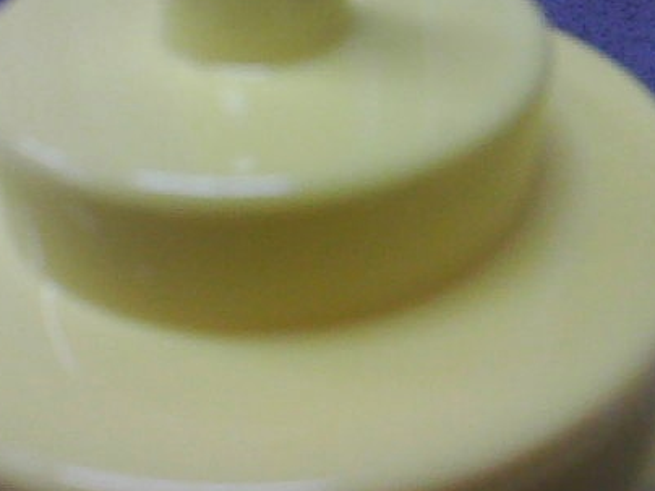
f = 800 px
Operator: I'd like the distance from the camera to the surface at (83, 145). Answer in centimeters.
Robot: 5.4 cm
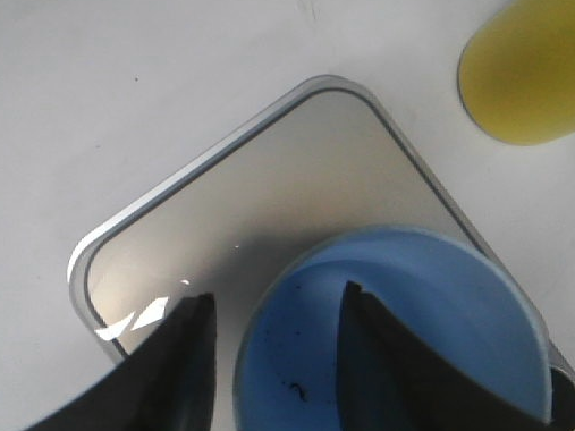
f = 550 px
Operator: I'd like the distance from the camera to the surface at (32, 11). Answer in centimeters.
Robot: 24.2 cm
